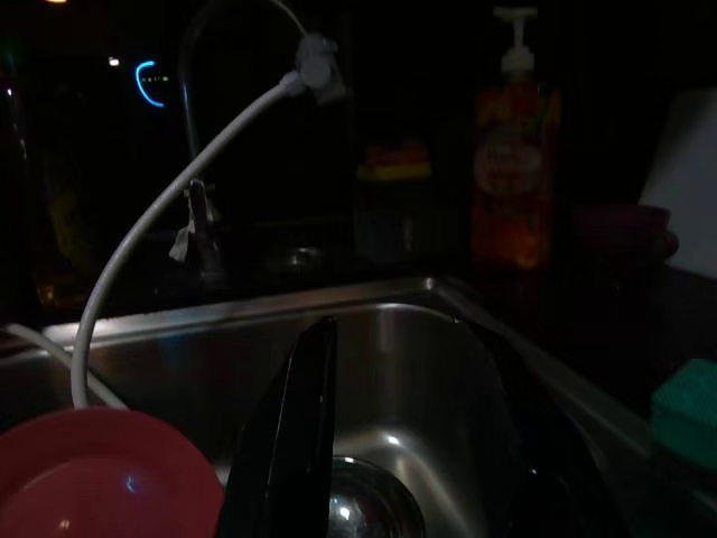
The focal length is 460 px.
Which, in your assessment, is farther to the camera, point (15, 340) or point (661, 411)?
point (15, 340)

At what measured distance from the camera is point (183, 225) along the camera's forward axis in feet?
1.832

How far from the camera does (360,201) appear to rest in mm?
555

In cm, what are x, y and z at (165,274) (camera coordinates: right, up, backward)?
(-23.4, -1.6, -54.6)

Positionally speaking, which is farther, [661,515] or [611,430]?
[611,430]

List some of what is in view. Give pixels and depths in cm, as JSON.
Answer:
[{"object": "plate", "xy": [102, 471], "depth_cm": 33.4}, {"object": "drain", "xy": [370, 510], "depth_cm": 39.5}]

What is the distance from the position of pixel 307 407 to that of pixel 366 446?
0.464m

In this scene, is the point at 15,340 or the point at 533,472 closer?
the point at 533,472

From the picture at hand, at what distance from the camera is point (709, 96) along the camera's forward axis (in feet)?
1.563

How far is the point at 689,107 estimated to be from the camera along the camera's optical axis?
0.490 metres

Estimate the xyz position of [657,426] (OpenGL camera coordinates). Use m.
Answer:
(0.156, -0.087, -0.235)

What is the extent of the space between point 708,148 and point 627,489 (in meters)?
0.386

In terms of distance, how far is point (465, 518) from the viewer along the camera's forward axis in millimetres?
422

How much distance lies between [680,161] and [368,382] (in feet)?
1.372

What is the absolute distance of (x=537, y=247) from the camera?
0.487 meters

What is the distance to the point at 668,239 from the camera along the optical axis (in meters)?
0.442

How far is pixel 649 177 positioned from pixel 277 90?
16.90 inches

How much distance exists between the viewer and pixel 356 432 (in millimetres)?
503
